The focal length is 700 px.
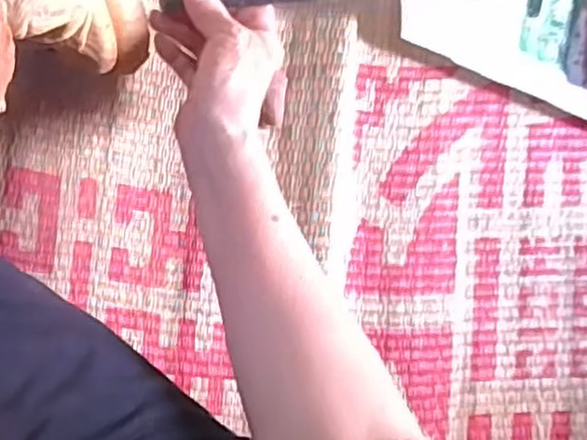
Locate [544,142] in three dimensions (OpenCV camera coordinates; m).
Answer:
(0.198, -0.064, 0.634)

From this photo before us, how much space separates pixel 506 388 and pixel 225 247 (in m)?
0.318

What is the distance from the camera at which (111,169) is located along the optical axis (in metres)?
0.519

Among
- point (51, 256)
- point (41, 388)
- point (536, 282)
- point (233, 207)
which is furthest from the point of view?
point (536, 282)

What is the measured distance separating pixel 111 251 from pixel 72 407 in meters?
0.204

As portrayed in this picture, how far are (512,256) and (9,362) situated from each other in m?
0.441

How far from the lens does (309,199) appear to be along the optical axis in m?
0.559

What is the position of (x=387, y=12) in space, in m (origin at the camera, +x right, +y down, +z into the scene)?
(0.069, -0.165, 0.588)

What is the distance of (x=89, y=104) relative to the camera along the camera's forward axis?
51.4 centimetres

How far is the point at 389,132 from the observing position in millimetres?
593

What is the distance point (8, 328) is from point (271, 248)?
0.152 metres

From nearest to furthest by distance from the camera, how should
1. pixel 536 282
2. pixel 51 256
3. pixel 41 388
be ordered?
pixel 41 388 < pixel 51 256 < pixel 536 282

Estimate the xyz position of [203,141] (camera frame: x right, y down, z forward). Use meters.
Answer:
(-0.057, -0.048, 0.427)

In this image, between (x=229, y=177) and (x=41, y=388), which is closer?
(x=41, y=388)

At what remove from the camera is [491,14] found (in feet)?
2.021

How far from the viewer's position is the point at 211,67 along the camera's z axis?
17.07 inches

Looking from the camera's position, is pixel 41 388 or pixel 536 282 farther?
pixel 536 282

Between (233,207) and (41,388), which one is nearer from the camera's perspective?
(41,388)

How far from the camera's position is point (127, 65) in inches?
18.65

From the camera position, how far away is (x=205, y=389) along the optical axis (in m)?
0.530

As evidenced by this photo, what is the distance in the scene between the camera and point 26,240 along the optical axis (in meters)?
0.494

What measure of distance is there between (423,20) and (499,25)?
0.247 ft

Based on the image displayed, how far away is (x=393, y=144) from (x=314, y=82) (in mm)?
84
